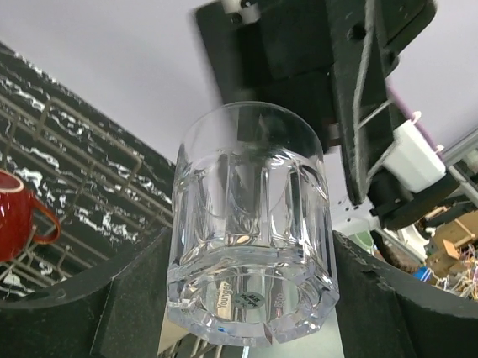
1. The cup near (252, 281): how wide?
about 0.064 meters
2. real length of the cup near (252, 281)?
about 0.112 meters
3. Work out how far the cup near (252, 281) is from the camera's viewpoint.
about 0.113 meters
